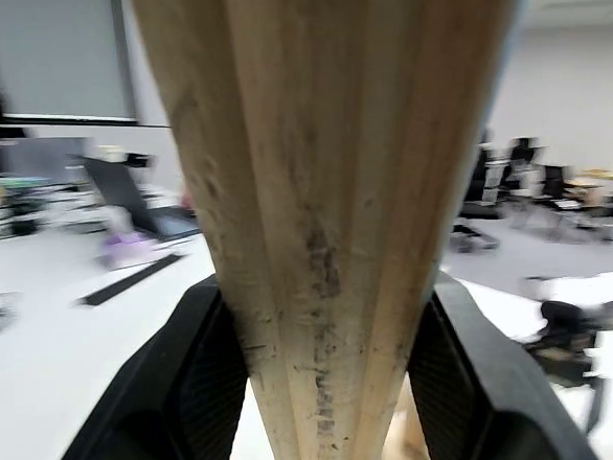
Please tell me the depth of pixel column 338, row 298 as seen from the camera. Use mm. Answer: 59 millimeters.
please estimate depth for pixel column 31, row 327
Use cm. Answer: 56.3 centimeters.
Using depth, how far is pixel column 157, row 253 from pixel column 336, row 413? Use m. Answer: 0.892 meters.
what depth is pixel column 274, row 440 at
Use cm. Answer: 9.5 centimeters.
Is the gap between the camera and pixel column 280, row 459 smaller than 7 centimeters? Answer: No.
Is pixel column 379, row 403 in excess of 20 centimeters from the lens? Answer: No.
